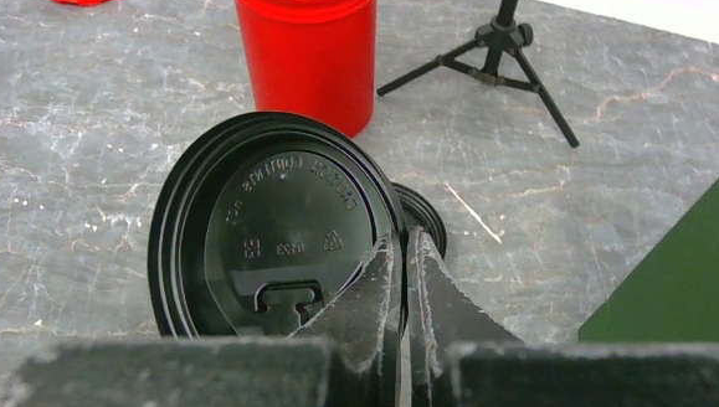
Along the viewing direction, how far away is the surface at [102, 314]?
About 15.0 inches from the camera.
Estimate depth: the surface at [584, 303].
The surface at [584, 303] sits about 15.2 inches away.
Camera distance of the surface at [544, 170]?
Its depth is about 17.9 inches.
what depth is the surface at [703, 310] at
The camera is 8.6 inches from the surface at [703, 310].
Camera distance of the surface at [605, 161]?
Close to 18.1 inches.
the depth at the surface at [359, 65]?
I'd say 16.2 inches.
How far into the scene is the surface at [560, 271], counting from the camera?
Roughly 15.8 inches.
